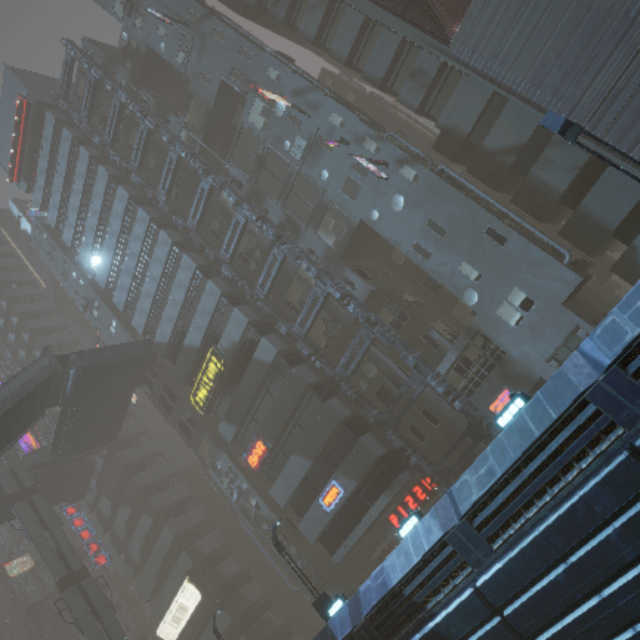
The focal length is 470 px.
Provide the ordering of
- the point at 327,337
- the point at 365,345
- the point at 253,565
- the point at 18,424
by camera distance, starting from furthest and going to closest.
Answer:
1. the point at 253,565
2. the point at 18,424
3. the point at 327,337
4. the point at 365,345

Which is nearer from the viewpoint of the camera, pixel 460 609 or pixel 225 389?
pixel 460 609

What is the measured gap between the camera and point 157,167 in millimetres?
39144

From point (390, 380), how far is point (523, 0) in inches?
783

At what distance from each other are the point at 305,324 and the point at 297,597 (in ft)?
94.4

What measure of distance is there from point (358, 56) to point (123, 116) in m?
22.6

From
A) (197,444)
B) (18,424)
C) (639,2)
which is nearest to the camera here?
(639,2)

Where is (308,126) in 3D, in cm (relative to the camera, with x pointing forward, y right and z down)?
(2966, -58, -1188)

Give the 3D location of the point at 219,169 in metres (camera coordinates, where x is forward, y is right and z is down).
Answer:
(38.16, -7.60, -11.68)

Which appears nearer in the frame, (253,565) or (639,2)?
(639,2)

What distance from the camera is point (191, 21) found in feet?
115

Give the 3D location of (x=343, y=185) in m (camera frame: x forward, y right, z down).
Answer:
(28.74, 1.55, -8.08)

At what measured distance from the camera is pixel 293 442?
30636 millimetres

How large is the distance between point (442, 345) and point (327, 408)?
25.5 ft

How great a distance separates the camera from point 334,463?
28.6 metres

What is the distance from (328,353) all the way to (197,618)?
1265 inches

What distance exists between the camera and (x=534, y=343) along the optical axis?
886 inches

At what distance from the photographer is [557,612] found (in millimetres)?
10999

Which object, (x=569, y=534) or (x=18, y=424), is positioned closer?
(x=569, y=534)

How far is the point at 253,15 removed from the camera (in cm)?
3457

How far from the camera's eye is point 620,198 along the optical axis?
67.6ft

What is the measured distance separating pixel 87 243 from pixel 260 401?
22.2 meters

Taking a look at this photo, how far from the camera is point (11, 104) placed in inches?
1869
